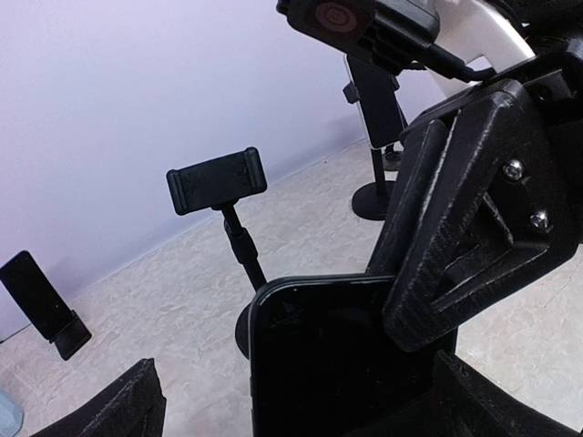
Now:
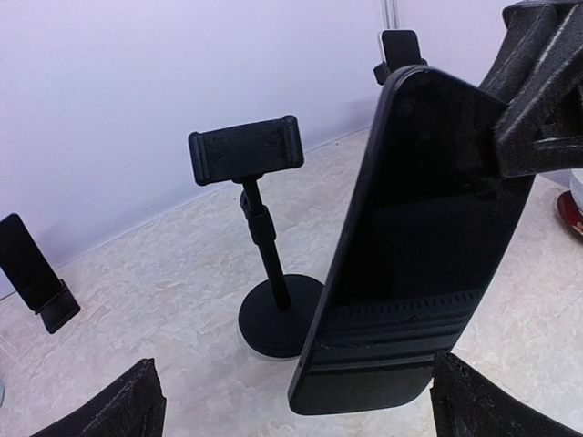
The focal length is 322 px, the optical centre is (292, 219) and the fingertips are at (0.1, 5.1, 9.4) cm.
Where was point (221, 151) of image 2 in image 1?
[196, 184]
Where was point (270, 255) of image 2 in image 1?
[255, 272]
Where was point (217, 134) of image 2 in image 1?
[191, 169]
